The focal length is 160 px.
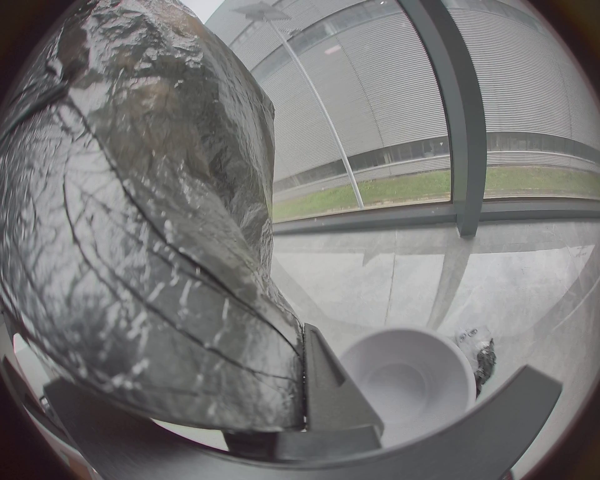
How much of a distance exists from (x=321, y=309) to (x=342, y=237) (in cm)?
37.4

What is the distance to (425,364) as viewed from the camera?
0.213 metres

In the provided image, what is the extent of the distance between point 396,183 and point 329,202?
1.110 ft

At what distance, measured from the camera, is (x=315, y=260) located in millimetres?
762

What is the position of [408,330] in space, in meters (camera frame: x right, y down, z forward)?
(0.172, 0.141, 0.202)

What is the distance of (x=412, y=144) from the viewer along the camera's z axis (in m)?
0.457

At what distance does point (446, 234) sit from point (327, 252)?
1.708 feet

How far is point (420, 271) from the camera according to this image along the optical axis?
0.467 metres

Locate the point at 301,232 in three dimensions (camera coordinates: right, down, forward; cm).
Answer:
(1.6, -4.8, 98.4)

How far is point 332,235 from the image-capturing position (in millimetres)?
838

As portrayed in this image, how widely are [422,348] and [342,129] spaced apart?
691 mm

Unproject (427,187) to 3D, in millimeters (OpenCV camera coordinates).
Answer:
(536, -222, 547)

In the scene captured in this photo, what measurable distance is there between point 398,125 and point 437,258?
0.481 metres

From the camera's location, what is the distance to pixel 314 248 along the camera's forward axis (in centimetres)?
82.8

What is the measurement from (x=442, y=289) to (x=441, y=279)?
0.037m

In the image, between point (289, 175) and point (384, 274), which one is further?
point (289, 175)

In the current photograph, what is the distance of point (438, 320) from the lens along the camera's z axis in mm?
333

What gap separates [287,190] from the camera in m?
0.881

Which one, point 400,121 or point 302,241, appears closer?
point 400,121

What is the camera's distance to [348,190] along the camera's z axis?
71.9 centimetres

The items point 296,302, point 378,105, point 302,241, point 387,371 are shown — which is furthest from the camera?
point 302,241

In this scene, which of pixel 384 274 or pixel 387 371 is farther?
pixel 384 274

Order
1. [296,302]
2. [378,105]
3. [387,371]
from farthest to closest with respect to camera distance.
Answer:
[296,302] → [378,105] → [387,371]
